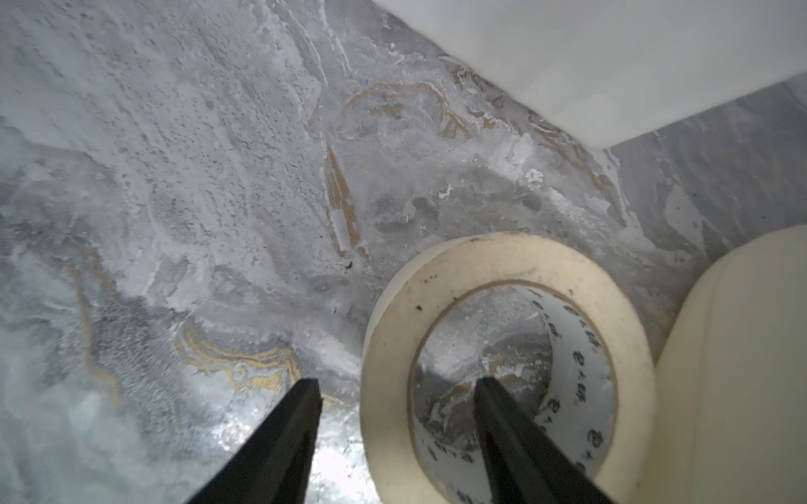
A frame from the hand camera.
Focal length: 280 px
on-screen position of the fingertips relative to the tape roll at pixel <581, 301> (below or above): below
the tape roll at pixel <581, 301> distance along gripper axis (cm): 2.4
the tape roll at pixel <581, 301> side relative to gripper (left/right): right
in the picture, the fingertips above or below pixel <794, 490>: above
